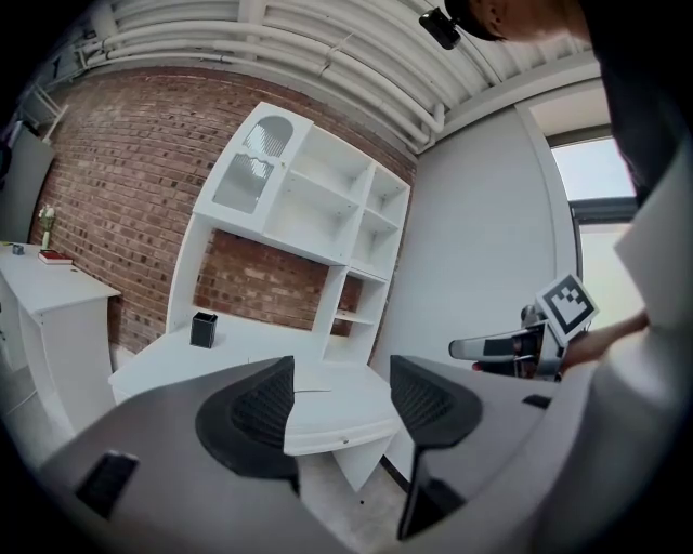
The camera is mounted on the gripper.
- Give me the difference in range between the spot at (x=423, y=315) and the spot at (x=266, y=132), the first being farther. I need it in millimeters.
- 460 millimetres
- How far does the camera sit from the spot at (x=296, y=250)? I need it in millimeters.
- 782 millimetres
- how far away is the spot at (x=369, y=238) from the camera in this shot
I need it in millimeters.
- 1142 millimetres
